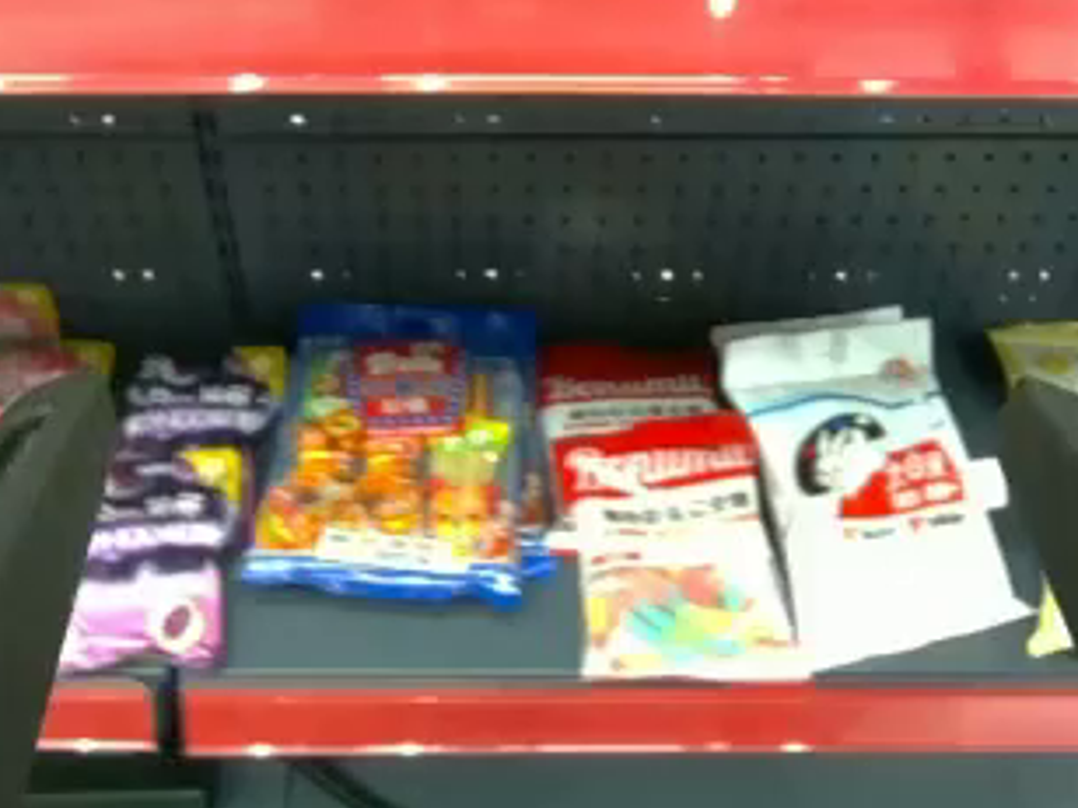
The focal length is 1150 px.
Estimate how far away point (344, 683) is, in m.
0.630
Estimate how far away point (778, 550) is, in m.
0.684
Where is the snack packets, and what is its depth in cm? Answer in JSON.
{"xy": [407, 463], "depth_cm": 69.8}
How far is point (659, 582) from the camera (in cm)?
65.2
